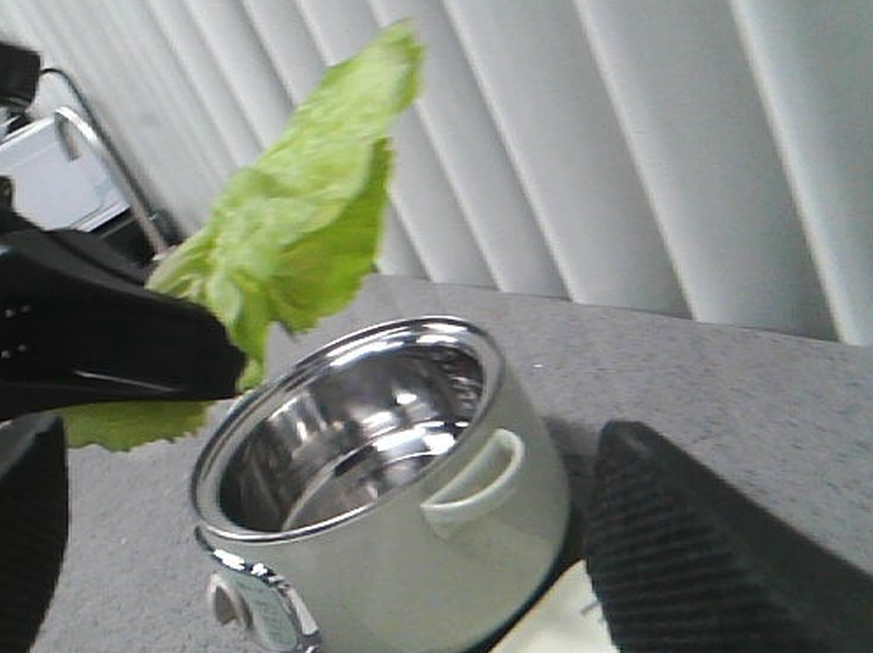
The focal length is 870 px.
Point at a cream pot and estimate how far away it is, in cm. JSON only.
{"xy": [313, 502], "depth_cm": 64.7}
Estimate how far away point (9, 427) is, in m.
0.108
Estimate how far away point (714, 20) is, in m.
0.631
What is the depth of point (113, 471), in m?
1.011
